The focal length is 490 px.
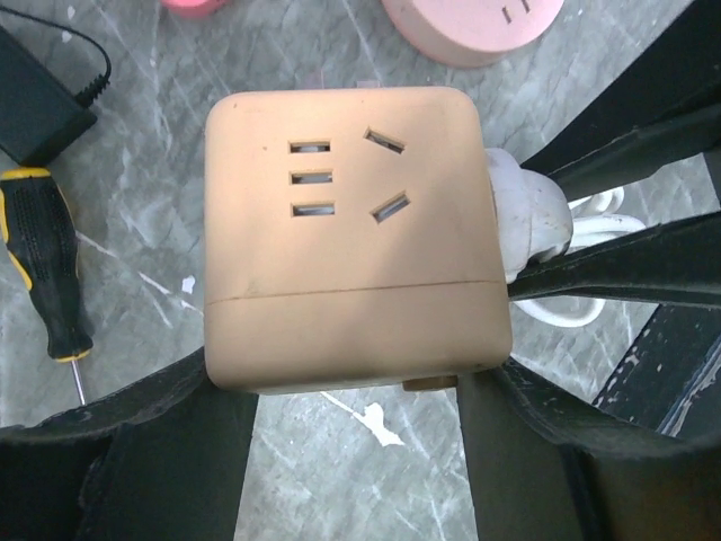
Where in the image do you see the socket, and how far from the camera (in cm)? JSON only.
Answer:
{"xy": [350, 237], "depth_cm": 8.9}

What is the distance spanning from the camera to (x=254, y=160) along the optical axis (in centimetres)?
9.2

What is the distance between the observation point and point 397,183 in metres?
0.092

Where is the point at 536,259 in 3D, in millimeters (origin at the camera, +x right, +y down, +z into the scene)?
(46, -3, 125)

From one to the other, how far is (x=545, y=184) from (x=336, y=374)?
66mm

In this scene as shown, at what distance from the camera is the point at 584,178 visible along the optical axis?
0.125 metres

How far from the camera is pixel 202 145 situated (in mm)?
239

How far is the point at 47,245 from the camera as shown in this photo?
20.6 cm

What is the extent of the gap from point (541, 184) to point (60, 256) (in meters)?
0.198

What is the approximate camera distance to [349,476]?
281 millimetres

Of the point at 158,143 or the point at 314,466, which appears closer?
the point at 158,143

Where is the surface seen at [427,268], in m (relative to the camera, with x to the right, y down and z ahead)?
(0.012, 0.000, 0.088)

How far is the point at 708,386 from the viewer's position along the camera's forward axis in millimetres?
342

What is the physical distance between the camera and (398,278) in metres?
0.088

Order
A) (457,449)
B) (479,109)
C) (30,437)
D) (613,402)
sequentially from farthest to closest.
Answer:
1. (613,402)
2. (457,449)
3. (479,109)
4. (30,437)

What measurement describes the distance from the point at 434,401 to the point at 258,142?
0.759 ft

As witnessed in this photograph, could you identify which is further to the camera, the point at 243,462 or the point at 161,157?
the point at 161,157

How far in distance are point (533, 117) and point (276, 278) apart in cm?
24.8
